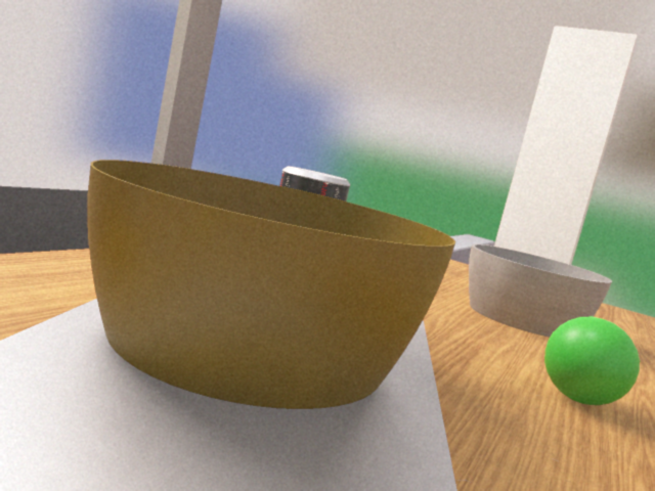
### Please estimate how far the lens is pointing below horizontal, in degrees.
9 degrees

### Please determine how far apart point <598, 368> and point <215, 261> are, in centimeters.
29.2 centimetres

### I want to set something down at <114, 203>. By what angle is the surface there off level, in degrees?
87 degrees

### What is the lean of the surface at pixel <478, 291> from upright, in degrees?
16 degrees

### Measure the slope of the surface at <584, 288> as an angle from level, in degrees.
84 degrees

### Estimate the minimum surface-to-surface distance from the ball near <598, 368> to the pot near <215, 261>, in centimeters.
11.3 centimetres

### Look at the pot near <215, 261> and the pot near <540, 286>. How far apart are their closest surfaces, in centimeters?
21.7 centimetres

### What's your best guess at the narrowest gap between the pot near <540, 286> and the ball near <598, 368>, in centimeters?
14.9 centimetres

